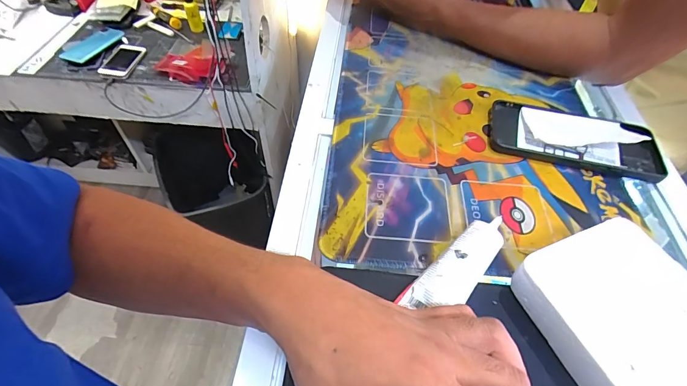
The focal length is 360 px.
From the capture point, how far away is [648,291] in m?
0.265

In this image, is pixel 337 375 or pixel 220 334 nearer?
pixel 337 375

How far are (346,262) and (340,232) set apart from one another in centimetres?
2.9

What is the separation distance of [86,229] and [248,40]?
2.081 feet

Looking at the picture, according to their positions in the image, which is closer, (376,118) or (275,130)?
(376,118)

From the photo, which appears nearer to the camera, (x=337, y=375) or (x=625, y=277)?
(x=337, y=375)

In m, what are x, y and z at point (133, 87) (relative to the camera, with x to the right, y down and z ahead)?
(-0.514, -0.258, 0.893)

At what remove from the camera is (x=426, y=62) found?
48.4 cm

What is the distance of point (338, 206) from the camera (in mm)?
339

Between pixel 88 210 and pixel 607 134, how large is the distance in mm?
507

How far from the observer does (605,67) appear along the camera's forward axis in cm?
43.0

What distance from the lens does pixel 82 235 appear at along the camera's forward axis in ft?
0.929

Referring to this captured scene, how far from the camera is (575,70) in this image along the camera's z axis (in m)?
0.444

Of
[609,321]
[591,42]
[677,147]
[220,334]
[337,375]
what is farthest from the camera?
[220,334]

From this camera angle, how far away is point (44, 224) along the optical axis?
25.8cm

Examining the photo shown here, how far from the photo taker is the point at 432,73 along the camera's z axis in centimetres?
46.9

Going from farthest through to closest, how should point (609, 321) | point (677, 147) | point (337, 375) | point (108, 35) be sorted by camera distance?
point (108, 35) → point (677, 147) → point (609, 321) → point (337, 375)

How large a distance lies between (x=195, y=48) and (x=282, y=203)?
2.677ft

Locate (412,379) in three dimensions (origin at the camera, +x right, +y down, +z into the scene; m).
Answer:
(0.035, 0.096, 0.186)

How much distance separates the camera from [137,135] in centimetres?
145.3

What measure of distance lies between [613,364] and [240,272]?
0.828 ft

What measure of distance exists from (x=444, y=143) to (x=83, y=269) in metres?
0.348

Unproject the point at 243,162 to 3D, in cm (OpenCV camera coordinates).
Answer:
(-29.7, -9.2, 108.5)
